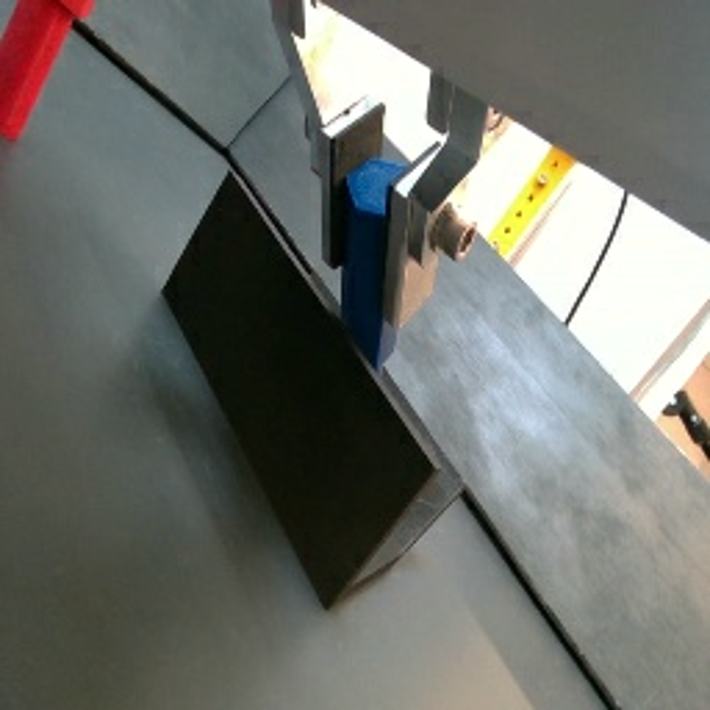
Which is more close to camera, the spot at column 350, row 478 or the spot at column 608, row 592?
the spot at column 350, row 478

Can you tell how far the fixture @ column 292, row 403 is from the camera? Report lengths in cm.
14.7 cm

the depth at the spot at column 431, row 331? Report lengths in cm.
41.3 cm

In terms of distance from the camera, by what margin does the spot at column 223, row 320 exceed the spot at column 367, row 434? Report lengths in cm.
3.2 cm

what is distance of the spot at column 400, row 664 to the camera
Report lengths in cm.
14.4 cm

How far back from the lens is the spot at column 76, row 173? Report lengths in cm.
19.1 cm

